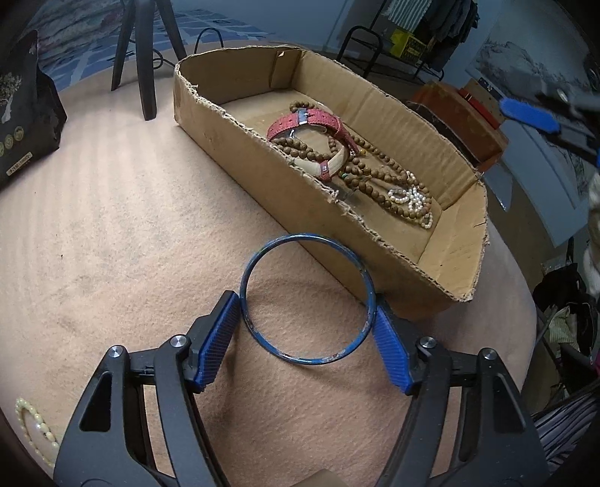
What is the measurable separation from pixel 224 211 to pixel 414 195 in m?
0.167

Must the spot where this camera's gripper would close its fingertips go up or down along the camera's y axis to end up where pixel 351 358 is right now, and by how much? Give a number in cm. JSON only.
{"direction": "down", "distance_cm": 3.9}

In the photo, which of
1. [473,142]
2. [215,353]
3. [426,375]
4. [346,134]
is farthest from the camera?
[473,142]

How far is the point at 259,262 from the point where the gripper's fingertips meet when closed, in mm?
32

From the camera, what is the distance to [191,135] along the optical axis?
16.6cm

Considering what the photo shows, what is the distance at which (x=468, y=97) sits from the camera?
3.695 feet

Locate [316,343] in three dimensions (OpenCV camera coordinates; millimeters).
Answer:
(9, 62, 124)

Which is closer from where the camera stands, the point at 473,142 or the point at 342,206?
the point at 342,206

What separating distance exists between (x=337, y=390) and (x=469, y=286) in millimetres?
94

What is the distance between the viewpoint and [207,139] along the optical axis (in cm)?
14.6

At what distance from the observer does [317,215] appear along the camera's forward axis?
0.359ft

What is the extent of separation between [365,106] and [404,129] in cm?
4.9

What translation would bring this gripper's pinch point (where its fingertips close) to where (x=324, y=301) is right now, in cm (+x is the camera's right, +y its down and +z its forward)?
(1.5, 0.5, 0.7)

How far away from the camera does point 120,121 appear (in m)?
0.162

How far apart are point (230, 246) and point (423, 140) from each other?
0.208 meters

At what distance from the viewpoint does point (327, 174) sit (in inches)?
6.63

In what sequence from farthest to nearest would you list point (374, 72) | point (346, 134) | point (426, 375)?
point (374, 72)
point (346, 134)
point (426, 375)

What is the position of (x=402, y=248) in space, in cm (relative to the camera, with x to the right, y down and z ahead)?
(8.0, 1.0, 16.9)

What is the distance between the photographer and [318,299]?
0.137m

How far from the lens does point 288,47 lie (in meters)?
0.197

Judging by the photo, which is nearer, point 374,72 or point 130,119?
point 130,119

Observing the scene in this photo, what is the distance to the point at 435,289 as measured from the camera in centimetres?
8.6

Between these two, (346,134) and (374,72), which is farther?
(374,72)

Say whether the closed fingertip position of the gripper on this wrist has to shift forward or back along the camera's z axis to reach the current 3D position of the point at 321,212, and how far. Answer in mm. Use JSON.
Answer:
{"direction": "back", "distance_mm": 25}

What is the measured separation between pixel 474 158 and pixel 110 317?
169.0 centimetres

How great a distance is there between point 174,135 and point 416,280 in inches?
8.34

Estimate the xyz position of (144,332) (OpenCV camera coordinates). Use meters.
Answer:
(-0.085, 0.052, 0.097)
